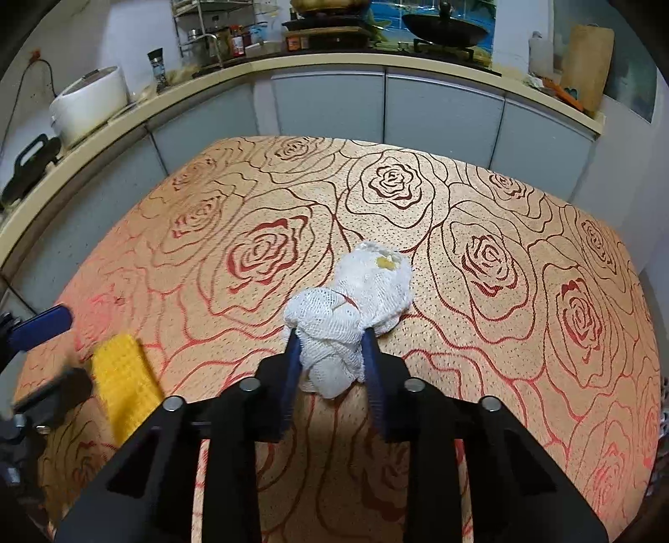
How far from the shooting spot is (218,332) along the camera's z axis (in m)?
0.146

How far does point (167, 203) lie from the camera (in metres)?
0.249

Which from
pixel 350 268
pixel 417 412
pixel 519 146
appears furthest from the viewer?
pixel 519 146

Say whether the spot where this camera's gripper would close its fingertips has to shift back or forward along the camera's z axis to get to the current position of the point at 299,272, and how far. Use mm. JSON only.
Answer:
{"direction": "forward", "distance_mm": 43}

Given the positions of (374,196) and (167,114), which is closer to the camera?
(374,196)

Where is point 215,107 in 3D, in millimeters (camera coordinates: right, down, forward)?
(-328, -470, 557)

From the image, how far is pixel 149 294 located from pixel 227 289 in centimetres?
7.4

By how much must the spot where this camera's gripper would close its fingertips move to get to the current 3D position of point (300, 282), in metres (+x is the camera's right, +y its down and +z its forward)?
(-0.022, -0.031, 0.037)

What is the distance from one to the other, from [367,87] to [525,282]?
0.718 m

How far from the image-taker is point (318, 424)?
111 millimetres

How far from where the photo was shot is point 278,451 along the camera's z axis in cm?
10.3

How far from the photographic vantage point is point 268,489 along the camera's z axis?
0.293ft

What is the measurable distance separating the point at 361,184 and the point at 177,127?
0.530 m

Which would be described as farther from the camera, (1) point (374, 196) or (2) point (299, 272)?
(1) point (374, 196)

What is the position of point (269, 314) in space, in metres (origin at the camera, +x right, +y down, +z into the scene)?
(-0.038, 0.025, 0.153)

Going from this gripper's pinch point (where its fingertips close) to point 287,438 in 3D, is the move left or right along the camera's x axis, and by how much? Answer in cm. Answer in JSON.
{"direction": "left", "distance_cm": 2.3}

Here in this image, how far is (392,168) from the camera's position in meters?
0.252

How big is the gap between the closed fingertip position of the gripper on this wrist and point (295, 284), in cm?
5.3

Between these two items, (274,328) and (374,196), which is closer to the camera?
(274,328)

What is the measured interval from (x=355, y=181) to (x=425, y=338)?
166 mm

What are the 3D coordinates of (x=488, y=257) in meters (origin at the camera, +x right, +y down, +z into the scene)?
(0.119, -0.013, 0.170)

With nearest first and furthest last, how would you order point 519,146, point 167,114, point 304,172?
1. point 304,172
2. point 167,114
3. point 519,146

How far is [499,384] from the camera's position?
113mm

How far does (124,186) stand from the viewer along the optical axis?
0.373 m

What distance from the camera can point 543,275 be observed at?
155mm

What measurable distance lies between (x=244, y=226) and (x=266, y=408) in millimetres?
166

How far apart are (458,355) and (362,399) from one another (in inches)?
2.32
